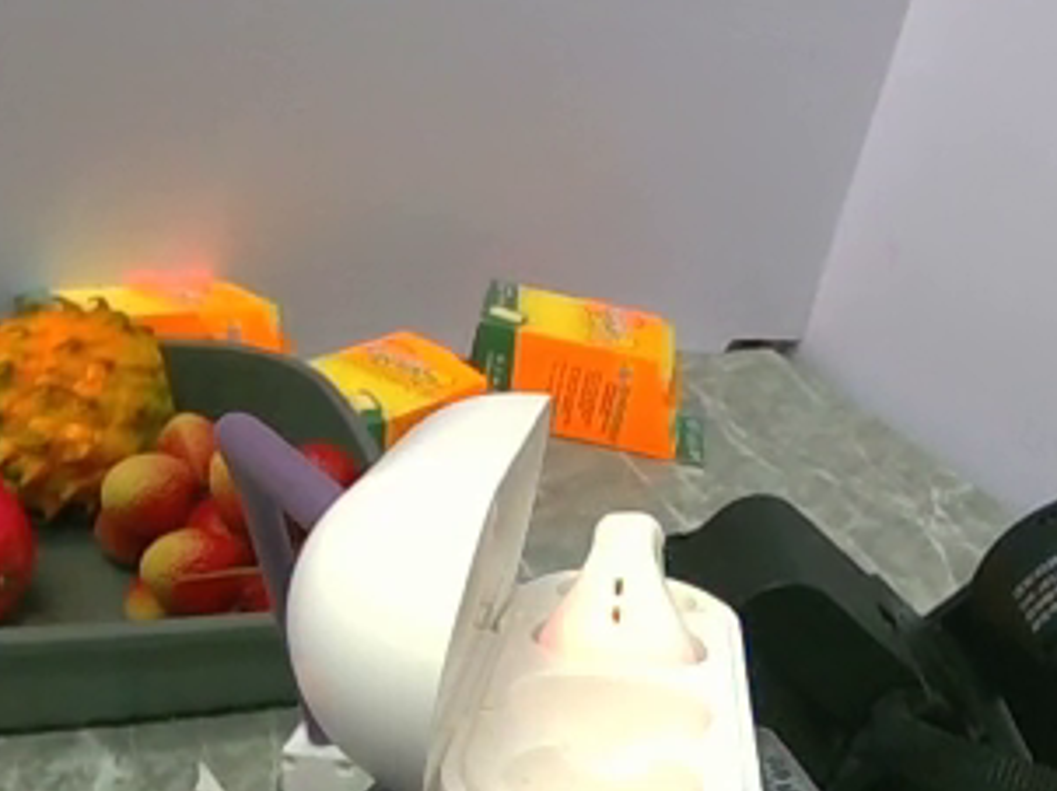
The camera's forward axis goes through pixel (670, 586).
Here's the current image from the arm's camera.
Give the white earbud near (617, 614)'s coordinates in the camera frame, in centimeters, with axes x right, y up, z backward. (-0.5, -0.3, -12.5)
